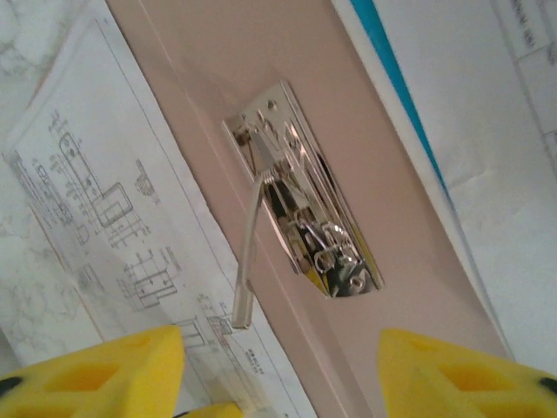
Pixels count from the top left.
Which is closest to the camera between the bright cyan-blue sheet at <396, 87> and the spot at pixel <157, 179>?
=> the bright cyan-blue sheet at <396, 87>
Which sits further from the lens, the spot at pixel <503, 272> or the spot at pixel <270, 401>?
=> the spot at pixel <270, 401>
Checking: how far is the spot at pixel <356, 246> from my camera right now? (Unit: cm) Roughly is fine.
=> 15cm
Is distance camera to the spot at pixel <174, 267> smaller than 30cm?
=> yes
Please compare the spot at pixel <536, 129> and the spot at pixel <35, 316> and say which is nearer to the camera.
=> the spot at pixel <536, 129>
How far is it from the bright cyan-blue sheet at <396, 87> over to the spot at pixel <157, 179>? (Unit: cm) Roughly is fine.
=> 15cm
